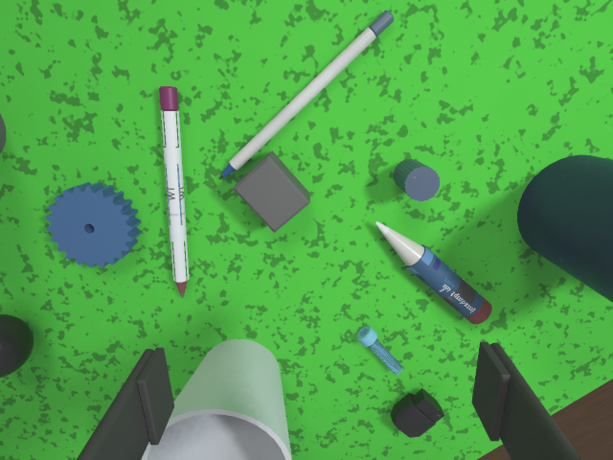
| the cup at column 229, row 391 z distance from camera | 21 centimeters |
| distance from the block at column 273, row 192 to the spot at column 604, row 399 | 167 centimeters |
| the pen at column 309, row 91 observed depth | 22 centimeters |
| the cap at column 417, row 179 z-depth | 21 centimeters |
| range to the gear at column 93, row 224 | 24 centimeters |
